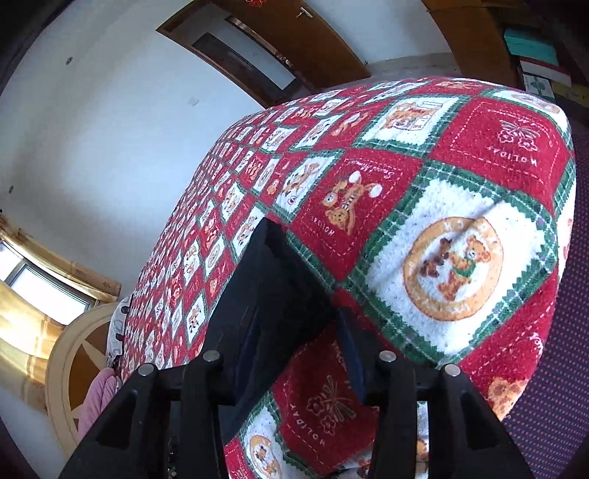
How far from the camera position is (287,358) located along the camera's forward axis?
138 millimetres

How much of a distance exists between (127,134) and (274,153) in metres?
2.283

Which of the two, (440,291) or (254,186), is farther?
(254,186)

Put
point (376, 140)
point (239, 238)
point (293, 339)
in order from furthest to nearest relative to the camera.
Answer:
point (239, 238) → point (376, 140) → point (293, 339)

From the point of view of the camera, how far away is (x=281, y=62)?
3.096m

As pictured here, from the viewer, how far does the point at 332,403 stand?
0.331ft

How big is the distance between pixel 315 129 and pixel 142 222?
2469 mm

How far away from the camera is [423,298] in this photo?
89 millimetres

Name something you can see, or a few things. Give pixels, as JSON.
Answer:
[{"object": "pants", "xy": [265, 280]}, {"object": "dark dotted carpet", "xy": [563, 369]}]

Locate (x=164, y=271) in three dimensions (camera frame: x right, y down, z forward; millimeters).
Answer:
(-554, 75, 828)

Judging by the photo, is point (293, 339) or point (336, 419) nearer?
point (336, 419)

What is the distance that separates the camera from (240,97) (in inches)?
77.76

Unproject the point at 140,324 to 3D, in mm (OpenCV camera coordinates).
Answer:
(-714, 322, 814)

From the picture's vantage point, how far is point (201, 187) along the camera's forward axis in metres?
0.944

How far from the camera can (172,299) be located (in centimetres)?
56.1

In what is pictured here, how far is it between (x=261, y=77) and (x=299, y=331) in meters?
4.300

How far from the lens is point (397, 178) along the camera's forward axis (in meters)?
0.127

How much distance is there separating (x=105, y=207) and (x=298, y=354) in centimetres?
272.0
